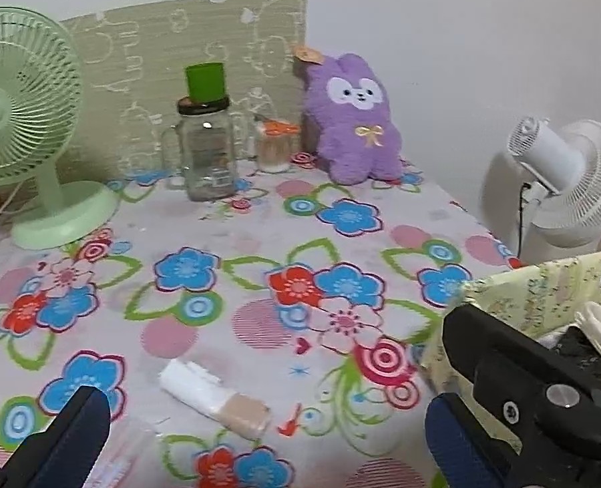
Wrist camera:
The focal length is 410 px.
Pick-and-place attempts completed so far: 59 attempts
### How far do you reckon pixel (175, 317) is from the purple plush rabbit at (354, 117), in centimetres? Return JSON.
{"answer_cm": 38.8}

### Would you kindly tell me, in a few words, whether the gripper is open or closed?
It is open

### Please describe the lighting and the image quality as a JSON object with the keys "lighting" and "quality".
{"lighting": "fairly even indoor light", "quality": "slightly soft, but objects are recognisable"}

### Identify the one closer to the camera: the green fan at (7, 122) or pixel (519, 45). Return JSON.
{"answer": "green fan at (7, 122)"}

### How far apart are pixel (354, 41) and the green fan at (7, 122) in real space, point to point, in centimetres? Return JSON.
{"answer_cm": 54.3}

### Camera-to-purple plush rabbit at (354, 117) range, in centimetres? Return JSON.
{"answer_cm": 58.6}

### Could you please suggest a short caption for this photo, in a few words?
Floral tabletop with assorted household items

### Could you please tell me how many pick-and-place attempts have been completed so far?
So far, 59 attempts have been completed.

